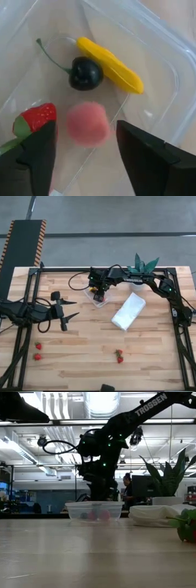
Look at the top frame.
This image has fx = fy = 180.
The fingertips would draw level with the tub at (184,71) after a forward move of 5.6 cm.
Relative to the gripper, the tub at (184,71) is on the right.
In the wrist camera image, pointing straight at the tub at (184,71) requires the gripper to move up.
